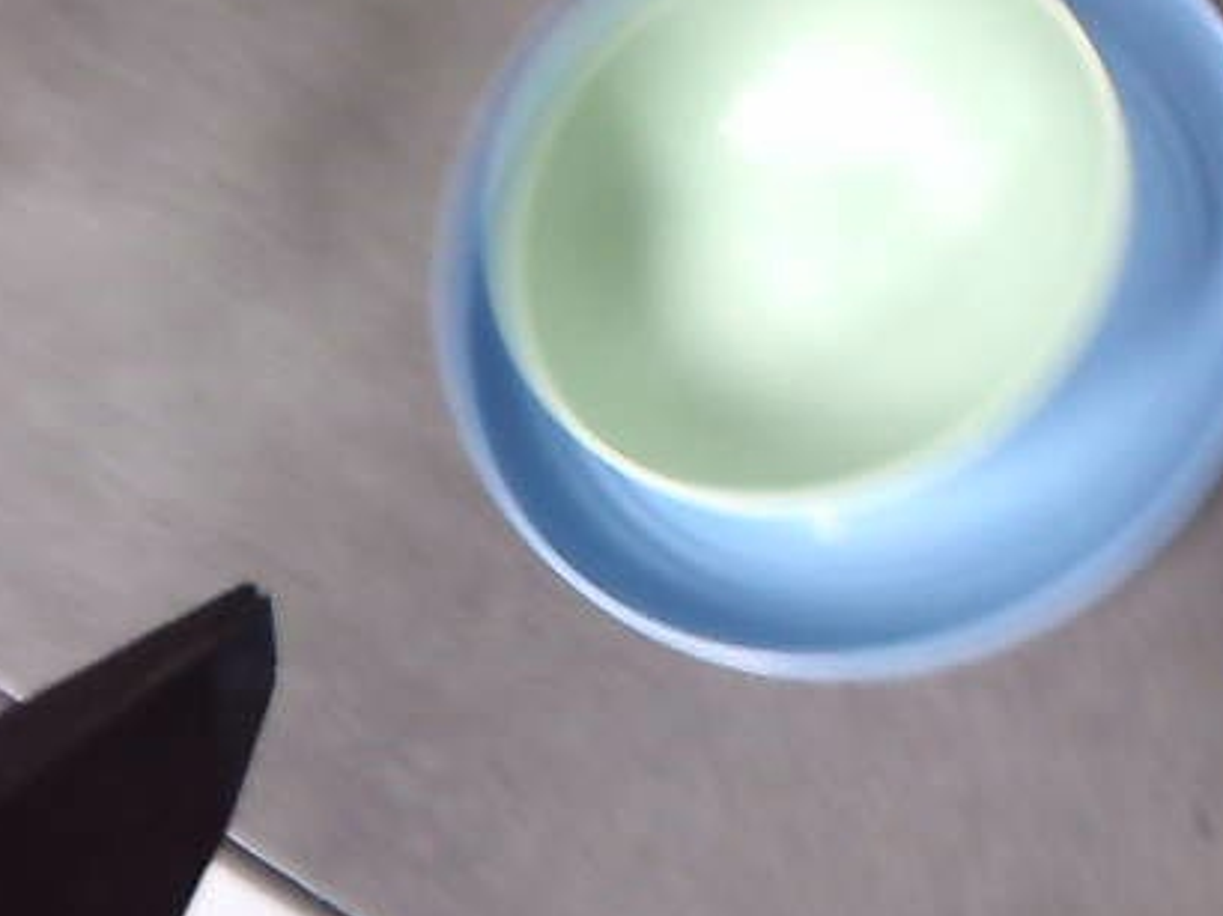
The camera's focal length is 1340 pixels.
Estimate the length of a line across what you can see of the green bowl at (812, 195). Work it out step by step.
Actual span ~ 14.3 cm
Edges: (496, 303), (1113, 98)
Span in pixels = sqrt((1113 - 496)**2 + (303 - 98)**2) = 650 px
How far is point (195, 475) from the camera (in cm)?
37.7
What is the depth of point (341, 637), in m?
0.35
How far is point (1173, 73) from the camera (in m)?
0.32
